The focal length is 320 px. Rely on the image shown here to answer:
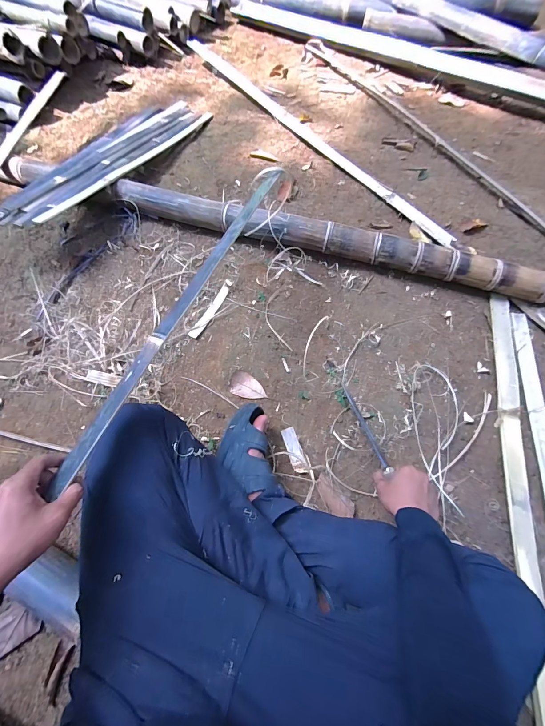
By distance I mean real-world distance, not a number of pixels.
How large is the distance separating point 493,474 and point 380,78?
1.734m

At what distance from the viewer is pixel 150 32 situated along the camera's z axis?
1.465 m

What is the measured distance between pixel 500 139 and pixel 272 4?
59.32 inches

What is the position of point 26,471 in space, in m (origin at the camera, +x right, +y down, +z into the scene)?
(-0.274, 0.121, 0.352)

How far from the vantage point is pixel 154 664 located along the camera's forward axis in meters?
0.355

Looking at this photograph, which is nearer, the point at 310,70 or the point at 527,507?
the point at 527,507

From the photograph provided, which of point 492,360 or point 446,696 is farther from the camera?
point 492,360

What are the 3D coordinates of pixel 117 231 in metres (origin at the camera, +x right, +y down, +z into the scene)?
(-0.475, -0.403, 0.968)

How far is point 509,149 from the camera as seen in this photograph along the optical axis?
4.035 ft

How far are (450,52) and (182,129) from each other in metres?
1.351

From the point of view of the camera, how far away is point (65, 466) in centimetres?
38.6

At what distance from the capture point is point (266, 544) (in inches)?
19.39

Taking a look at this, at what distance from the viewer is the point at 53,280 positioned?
2.905ft

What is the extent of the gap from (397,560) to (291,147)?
1316 millimetres

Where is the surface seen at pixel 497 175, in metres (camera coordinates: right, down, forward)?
(0.811, -0.678, 1.139)

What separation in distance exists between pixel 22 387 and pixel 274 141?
1172mm

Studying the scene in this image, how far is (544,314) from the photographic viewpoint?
81.4cm

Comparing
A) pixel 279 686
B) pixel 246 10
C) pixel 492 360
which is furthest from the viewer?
pixel 246 10

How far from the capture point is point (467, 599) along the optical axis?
0.392 metres

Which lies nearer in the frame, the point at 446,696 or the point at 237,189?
the point at 446,696

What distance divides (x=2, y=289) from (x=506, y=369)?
134.2cm

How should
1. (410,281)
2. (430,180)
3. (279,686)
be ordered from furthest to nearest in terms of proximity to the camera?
(430,180) > (410,281) > (279,686)

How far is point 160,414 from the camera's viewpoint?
50.6 cm
